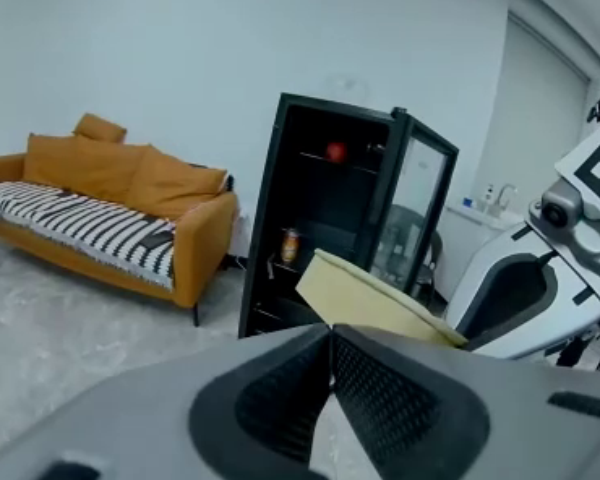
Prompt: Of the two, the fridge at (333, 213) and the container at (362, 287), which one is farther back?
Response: the fridge

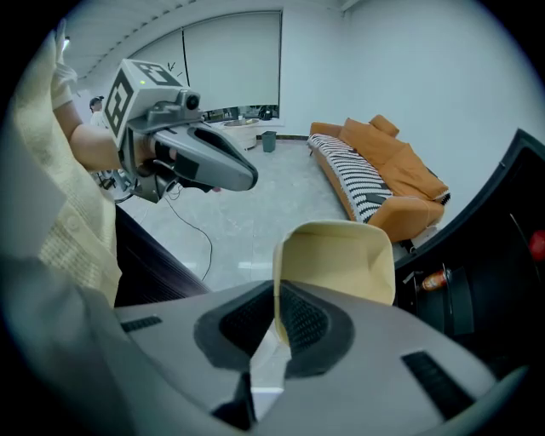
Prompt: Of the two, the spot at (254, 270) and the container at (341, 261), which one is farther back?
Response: the spot at (254, 270)

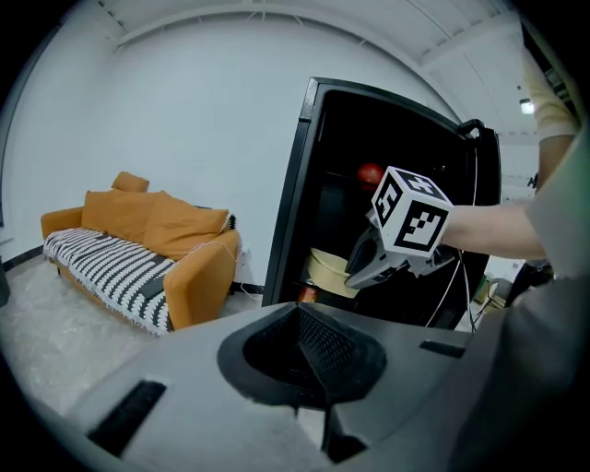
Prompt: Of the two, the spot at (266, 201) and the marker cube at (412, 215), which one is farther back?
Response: the spot at (266, 201)

